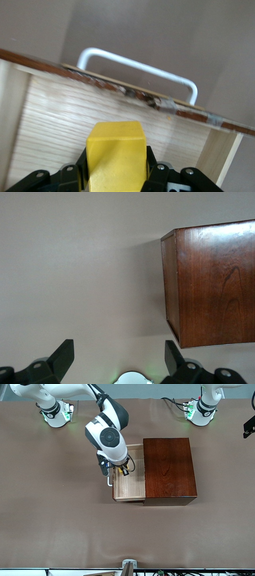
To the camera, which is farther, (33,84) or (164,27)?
(164,27)

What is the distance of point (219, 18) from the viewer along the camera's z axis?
32.5 cm

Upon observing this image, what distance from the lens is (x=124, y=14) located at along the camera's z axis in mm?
307

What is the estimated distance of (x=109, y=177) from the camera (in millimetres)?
129

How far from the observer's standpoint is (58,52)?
31.3 centimetres

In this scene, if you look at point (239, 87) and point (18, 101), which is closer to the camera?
point (18, 101)

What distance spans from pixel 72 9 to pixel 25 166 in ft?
0.941

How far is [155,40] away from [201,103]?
184mm

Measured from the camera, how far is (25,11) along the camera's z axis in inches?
11.41

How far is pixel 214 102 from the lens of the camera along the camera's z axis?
1.221 feet

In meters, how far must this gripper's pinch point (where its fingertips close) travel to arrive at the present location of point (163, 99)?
0.079

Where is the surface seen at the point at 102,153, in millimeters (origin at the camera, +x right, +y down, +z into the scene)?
(-22, 47, 127)

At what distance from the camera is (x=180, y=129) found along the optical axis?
0.840 ft

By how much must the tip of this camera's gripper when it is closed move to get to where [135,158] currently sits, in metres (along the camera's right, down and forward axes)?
(0.017, -0.009, -0.036)

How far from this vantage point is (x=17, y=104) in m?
0.206

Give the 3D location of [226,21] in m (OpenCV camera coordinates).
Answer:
(0.210, -0.160, 0.327)

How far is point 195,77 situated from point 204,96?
53 mm

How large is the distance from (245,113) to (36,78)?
464 millimetres

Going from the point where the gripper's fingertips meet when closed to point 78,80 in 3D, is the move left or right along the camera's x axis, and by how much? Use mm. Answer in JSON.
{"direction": "left", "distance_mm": 41}

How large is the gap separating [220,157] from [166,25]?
0.261 meters

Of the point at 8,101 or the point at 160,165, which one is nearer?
the point at 160,165

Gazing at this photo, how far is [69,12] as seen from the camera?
0.297 m

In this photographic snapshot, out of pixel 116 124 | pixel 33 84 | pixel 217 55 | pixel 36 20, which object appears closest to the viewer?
pixel 116 124

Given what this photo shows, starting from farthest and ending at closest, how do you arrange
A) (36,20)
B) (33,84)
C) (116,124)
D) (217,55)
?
(217,55), (36,20), (33,84), (116,124)

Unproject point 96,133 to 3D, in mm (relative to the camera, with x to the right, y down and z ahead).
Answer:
(-28, 33, 136)

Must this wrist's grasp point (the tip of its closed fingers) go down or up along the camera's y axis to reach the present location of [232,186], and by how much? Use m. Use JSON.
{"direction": "down", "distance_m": 0.199}

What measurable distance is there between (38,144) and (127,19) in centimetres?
27.5
